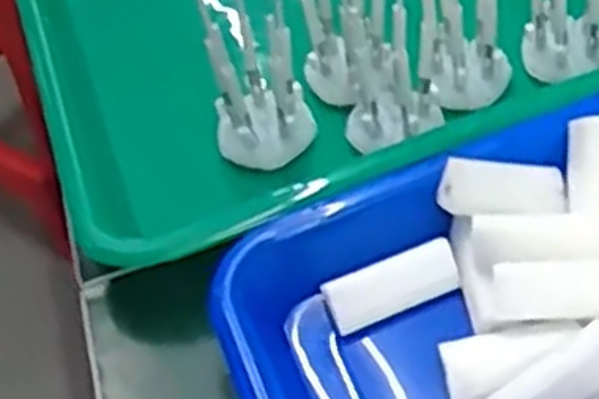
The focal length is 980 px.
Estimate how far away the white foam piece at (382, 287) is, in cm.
34.1
